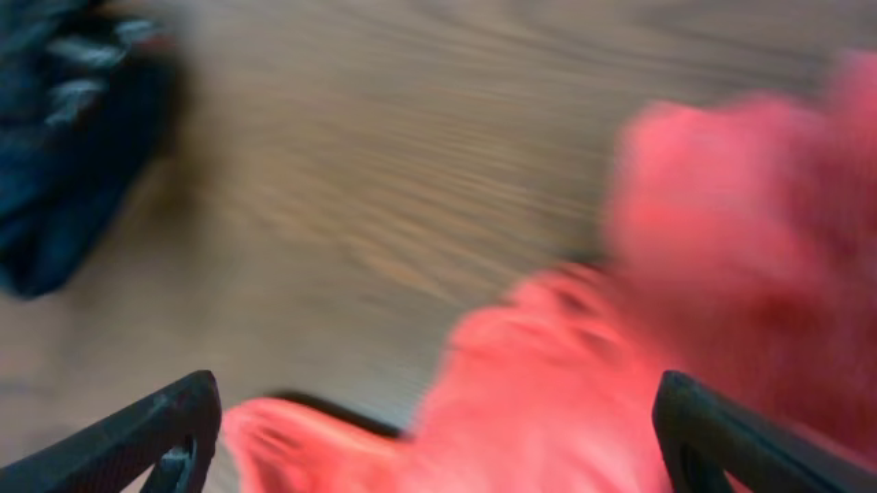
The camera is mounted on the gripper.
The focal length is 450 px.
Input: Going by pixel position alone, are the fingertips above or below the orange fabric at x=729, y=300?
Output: Below
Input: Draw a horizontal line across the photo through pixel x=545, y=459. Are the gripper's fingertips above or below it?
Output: Above
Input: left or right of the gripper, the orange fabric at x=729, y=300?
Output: Right
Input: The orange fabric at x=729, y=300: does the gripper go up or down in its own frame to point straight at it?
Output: Down
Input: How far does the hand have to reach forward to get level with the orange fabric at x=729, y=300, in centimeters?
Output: About 12.6 cm
